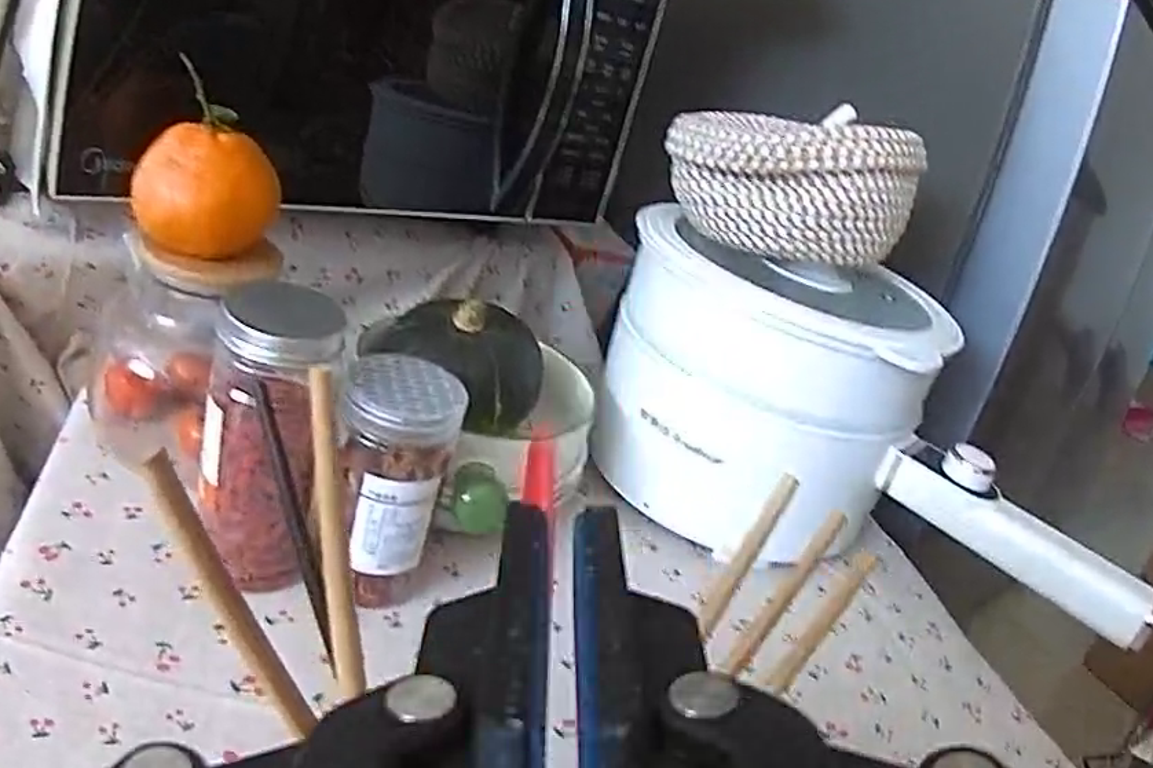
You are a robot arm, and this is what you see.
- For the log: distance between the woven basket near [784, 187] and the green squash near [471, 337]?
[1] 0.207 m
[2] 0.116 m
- [1]
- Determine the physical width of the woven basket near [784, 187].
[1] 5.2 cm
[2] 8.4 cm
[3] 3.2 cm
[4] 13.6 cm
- [2]
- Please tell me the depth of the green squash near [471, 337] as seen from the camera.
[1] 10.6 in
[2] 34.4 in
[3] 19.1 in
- [3]
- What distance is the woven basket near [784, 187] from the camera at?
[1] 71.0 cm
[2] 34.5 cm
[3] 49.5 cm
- [3]
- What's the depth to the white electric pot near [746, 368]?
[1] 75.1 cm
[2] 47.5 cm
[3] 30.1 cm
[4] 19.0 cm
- [2]
